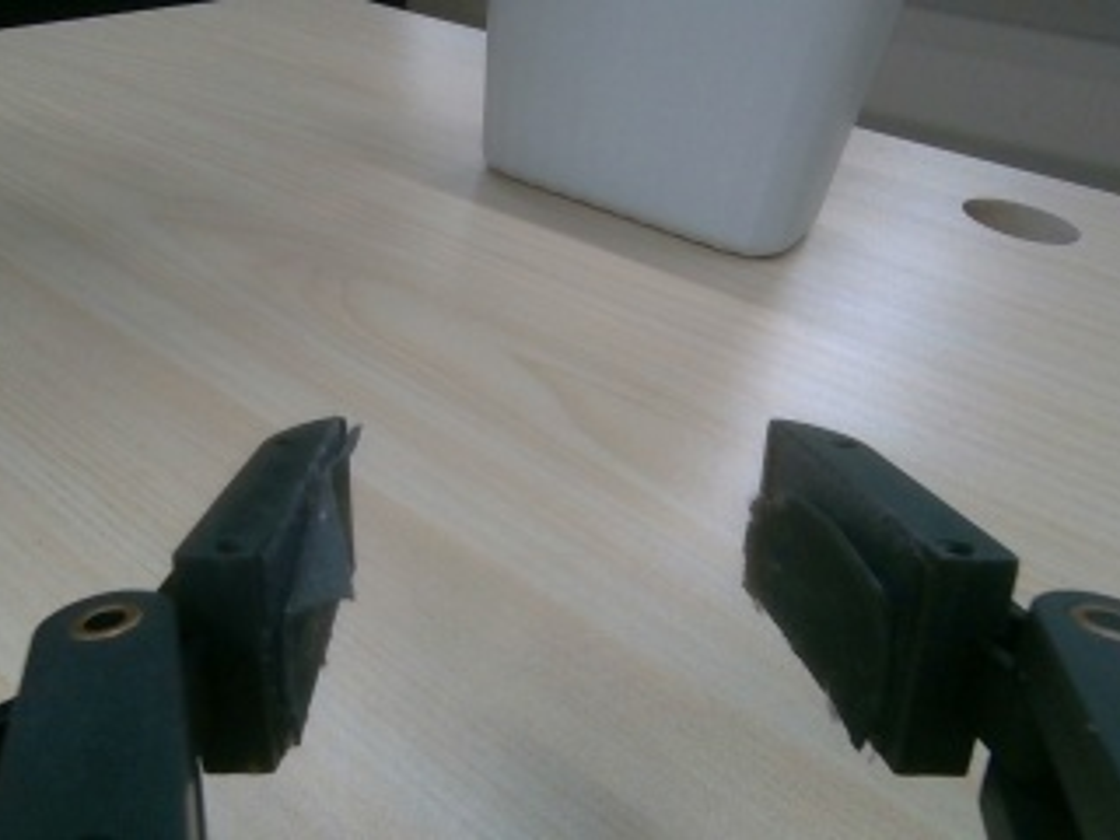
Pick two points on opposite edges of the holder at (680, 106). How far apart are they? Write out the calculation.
True size: about 14.4 cm
Opposite edges: (484, 127), (852, 127)
Size in the image = 852 - 484 = 368 px
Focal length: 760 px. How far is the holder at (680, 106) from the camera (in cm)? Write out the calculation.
Distance from the camera = focal length * true size / size in the image = 760 * 14.4 / 368 = 29.7 cm
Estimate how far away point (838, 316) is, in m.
0.265
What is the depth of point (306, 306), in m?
0.246
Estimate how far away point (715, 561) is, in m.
0.174
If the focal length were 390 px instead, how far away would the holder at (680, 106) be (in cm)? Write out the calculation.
Distance from the camera = focal length * true size / size in the image = 390 * 14.4 / 368 = 15.3 cm
